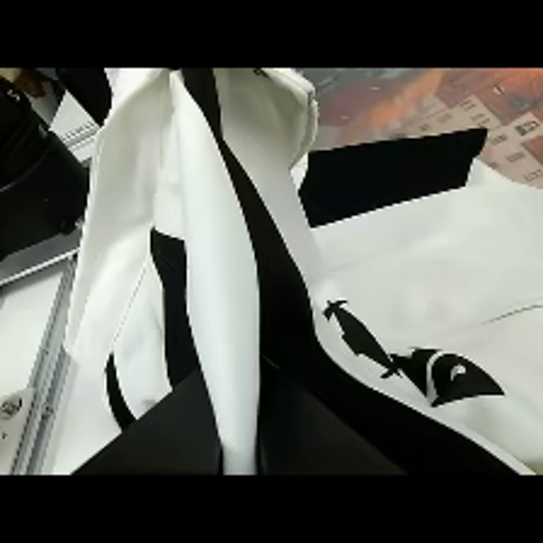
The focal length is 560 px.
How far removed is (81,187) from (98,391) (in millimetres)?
282

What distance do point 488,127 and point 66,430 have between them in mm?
399

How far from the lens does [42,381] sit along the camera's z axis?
0.488m

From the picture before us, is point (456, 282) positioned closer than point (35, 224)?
Yes

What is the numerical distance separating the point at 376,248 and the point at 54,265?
1.266 feet

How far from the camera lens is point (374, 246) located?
0.373 m

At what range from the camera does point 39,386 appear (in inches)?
19.06

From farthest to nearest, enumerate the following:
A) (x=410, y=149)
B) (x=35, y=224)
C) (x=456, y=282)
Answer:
(x=35, y=224) → (x=410, y=149) → (x=456, y=282)

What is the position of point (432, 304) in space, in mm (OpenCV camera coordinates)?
(115, 2, 324)

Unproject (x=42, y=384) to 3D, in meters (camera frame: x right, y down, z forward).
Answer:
(-0.169, 0.072, 0.486)

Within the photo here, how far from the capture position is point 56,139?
0.612 meters

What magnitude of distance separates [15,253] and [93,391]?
10.73 inches

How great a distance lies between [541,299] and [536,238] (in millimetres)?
50

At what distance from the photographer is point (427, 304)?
32.6 centimetres

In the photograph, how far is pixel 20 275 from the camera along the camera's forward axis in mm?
619

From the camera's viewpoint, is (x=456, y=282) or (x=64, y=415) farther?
(x=64, y=415)

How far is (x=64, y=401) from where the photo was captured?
1.506ft

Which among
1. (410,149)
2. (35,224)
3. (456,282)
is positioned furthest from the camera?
(35,224)

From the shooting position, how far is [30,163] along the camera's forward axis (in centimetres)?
57.6

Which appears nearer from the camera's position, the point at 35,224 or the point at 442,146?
the point at 442,146

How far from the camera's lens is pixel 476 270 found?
32.5 cm

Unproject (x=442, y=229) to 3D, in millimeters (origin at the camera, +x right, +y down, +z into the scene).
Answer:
(132, -46, 356)

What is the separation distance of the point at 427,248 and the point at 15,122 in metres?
0.426
